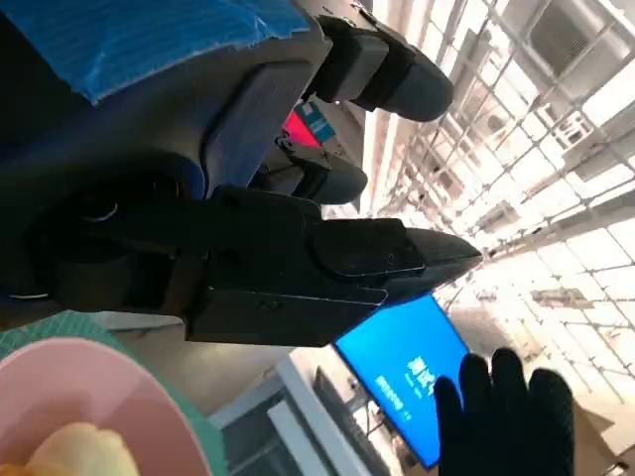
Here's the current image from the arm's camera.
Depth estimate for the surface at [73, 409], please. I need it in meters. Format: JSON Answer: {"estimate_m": 0.283}
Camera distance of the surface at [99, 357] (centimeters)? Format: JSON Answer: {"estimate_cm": 27.6}
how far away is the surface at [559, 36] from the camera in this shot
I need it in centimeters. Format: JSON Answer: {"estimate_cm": 226.9}
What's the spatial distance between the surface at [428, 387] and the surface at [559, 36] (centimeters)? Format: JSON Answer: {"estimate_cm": 225.4}
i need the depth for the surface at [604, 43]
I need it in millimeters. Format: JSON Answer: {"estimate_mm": 2066}
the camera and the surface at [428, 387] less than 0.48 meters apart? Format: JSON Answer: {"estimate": false}
